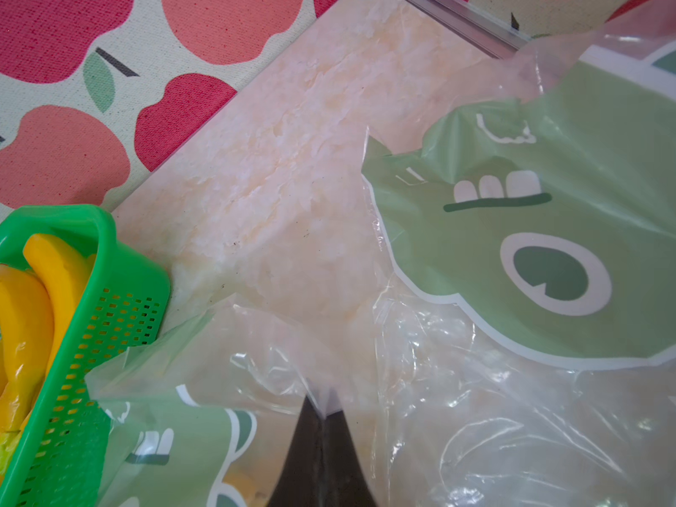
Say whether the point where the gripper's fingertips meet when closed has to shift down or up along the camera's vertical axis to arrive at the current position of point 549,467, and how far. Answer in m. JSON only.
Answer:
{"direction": "down", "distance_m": 0.060}

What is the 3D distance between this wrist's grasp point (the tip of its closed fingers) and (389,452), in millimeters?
123

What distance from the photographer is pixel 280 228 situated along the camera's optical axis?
0.28 m

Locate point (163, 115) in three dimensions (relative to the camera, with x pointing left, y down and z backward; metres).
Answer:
(0.251, -0.185, -0.384)

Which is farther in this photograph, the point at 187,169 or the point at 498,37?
the point at 187,169

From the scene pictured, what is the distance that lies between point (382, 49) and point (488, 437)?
0.34m

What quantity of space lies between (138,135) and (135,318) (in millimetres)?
272

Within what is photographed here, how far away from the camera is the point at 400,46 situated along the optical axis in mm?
304

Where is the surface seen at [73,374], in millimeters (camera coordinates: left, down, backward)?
(208, 89, -208)

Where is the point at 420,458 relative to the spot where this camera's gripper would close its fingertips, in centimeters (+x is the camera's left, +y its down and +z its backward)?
(-5.8, 7.0, -8.7)

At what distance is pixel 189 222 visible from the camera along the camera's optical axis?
1.099 ft

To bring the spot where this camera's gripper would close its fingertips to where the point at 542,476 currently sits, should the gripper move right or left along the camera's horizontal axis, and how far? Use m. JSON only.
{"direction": "right", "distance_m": 0.118}

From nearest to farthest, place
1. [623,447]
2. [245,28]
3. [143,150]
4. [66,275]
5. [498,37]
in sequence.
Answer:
[623,447], [66,275], [498,37], [245,28], [143,150]

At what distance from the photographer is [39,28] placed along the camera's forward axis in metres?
0.27

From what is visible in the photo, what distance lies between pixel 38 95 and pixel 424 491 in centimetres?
53.2

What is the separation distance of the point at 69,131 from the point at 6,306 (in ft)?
0.80

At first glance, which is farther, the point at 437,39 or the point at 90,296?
the point at 437,39

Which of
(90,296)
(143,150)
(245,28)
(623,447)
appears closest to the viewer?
(623,447)

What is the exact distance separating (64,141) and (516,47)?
533mm

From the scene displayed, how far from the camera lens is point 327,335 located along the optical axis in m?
0.23

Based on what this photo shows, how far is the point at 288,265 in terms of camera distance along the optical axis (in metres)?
0.27

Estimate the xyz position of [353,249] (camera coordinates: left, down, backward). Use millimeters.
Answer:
(-13, -4, -247)

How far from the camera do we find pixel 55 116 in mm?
329

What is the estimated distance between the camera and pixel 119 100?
349 millimetres

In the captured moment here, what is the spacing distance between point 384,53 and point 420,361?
0.29m

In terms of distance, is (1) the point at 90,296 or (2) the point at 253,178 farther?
(2) the point at 253,178

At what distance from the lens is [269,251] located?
27.9 cm
